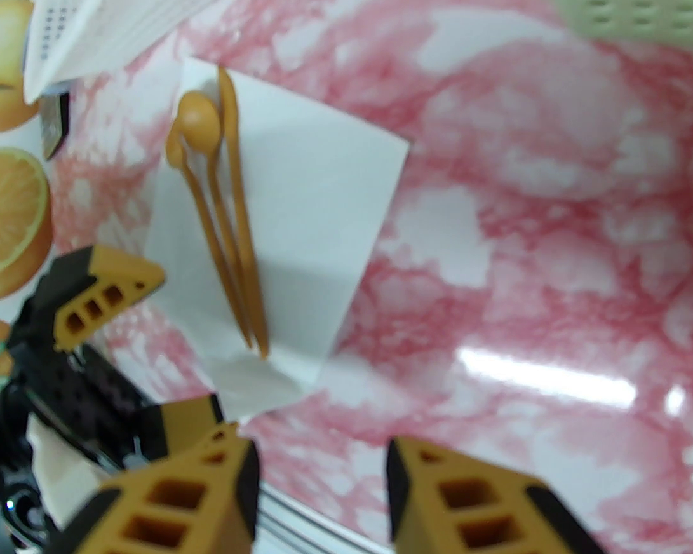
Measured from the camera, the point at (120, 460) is 21.3 cm away.
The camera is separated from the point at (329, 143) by 20.1 cm.
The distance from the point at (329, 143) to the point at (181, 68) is 16.4 cm.
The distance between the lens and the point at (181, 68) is 27.4 cm.
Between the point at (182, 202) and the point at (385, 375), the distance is 19.2 cm.
